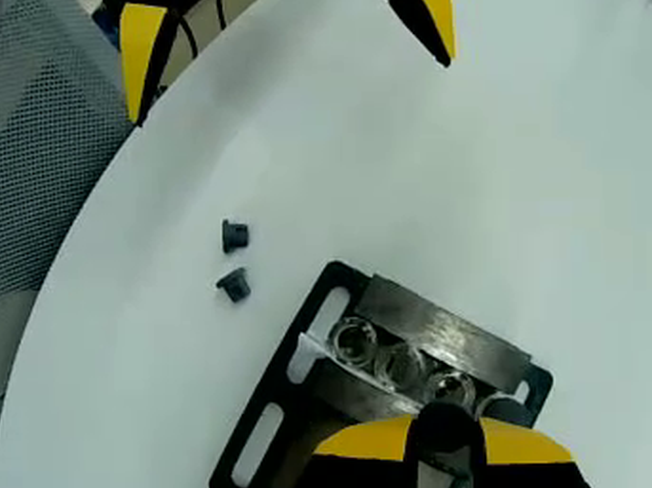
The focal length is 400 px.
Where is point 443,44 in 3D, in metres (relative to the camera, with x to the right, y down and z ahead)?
(0.049, -0.091, 0.161)

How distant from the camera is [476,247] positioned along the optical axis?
0.683 feet

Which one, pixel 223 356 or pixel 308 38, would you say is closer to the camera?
pixel 223 356

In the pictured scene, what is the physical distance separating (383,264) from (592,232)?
127 millimetres

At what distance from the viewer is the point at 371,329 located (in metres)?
0.161

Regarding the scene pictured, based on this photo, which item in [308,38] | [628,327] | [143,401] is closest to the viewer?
[628,327]

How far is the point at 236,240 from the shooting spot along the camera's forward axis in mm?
220

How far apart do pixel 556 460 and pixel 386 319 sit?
0.098m

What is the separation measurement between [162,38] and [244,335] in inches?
5.89

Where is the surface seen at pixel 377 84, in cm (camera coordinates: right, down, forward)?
(3.0, -10.4, 24.9)

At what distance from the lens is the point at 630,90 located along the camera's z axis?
225mm

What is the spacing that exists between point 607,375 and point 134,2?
11.66 inches

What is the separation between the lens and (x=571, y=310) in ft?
0.622

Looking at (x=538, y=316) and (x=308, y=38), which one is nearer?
(x=538, y=316)

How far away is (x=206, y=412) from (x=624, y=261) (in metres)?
0.258

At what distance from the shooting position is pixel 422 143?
0.759ft

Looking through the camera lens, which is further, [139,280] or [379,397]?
[139,280]

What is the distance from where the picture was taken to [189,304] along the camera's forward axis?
0.729ft

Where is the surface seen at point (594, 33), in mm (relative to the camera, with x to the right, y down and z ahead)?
(211, -179, 246)

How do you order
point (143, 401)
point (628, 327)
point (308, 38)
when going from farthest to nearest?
point (308, 38) → point (143, 401) → point (628, 327)

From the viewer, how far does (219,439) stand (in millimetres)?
198

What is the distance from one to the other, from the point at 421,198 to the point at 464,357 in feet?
0.328

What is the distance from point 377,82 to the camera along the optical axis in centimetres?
24.9
